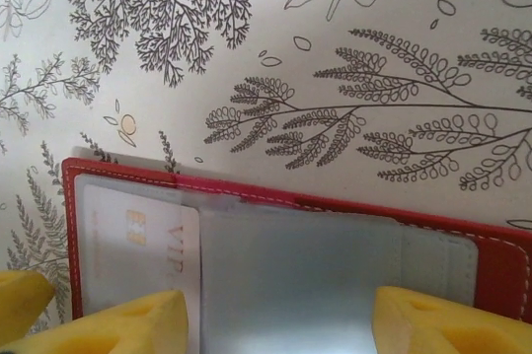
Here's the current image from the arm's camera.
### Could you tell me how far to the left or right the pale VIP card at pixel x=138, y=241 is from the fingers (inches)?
Left: 1.9 inches.

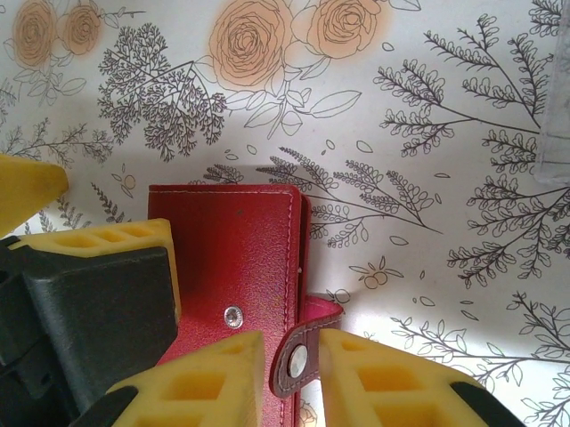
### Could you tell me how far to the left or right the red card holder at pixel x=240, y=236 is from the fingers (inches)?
Left: 0.7 inches.

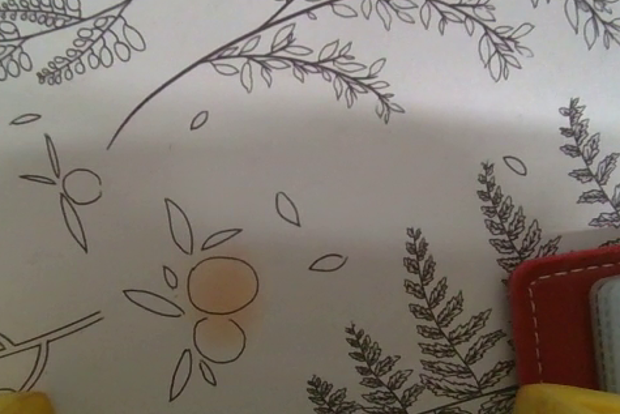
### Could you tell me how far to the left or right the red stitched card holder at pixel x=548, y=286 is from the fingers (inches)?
Right: 1.8 inches.

